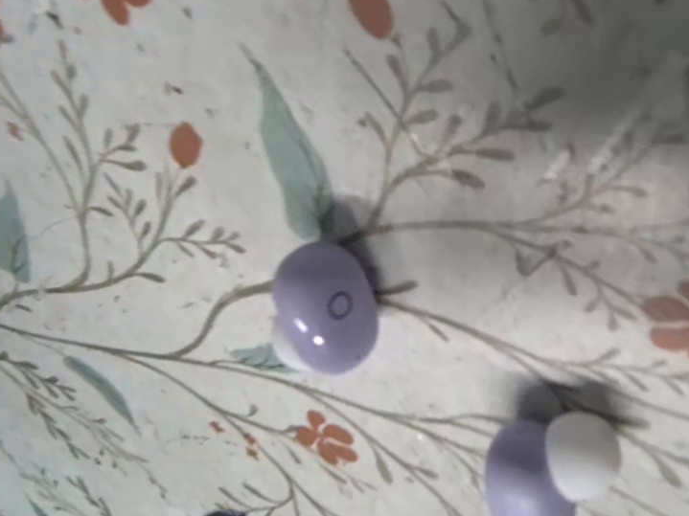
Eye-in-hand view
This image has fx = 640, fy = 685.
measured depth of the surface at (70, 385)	0.20 metres
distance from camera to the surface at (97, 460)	0.22 metres
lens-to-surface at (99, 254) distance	0.16 metres
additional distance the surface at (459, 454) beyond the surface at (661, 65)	0.06 metres
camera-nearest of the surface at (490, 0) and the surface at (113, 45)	The surface at (490, 0)
